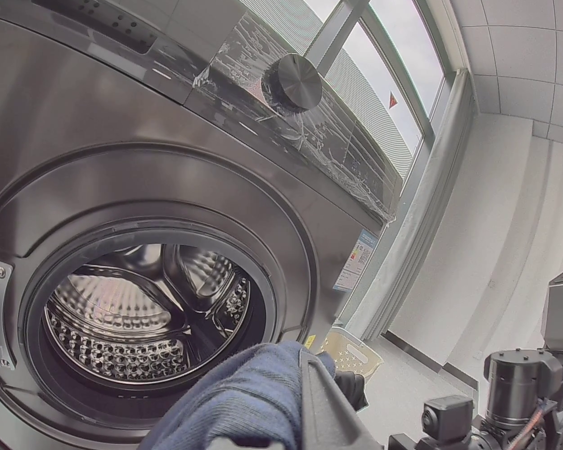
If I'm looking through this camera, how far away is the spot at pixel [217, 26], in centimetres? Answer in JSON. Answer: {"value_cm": 16.2}
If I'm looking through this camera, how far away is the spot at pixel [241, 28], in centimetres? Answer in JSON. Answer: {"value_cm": 17.6}
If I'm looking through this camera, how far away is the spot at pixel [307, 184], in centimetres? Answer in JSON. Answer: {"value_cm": 27.3}
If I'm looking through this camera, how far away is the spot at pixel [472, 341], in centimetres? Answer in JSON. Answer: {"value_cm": 163.0}
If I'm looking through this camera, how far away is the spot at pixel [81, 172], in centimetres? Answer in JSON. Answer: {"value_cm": 15.0}
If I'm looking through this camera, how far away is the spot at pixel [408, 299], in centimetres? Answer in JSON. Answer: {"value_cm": 210.4}
